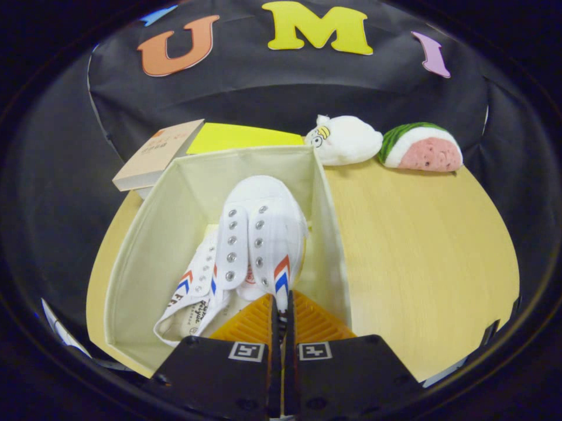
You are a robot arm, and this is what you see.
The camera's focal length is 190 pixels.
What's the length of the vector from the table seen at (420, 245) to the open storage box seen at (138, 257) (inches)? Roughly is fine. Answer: 17
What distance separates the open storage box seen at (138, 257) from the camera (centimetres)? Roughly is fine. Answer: 14
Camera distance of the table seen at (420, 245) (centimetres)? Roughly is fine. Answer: 27
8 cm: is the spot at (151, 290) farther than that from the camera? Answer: Yes
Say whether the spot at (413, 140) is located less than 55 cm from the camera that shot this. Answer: Yes
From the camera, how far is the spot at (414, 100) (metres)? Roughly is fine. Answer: 0.46
